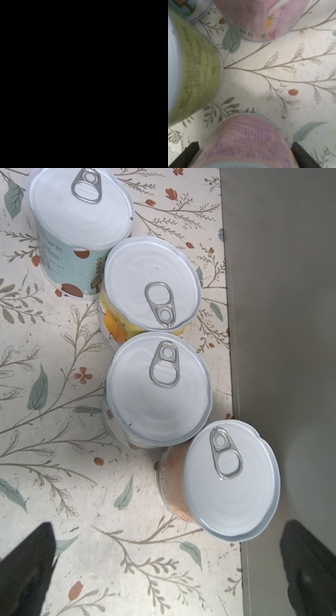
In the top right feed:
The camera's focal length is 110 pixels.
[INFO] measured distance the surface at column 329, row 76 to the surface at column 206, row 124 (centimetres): 11.9
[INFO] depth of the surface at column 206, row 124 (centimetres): 10.9
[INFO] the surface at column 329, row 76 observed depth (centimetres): 10.1
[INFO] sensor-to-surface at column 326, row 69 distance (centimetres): 10.1
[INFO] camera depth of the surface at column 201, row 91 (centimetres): 6.9
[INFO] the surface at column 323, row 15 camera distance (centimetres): 9.9
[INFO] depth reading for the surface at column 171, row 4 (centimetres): 7.9
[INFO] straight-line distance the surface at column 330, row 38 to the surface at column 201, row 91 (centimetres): 10.9
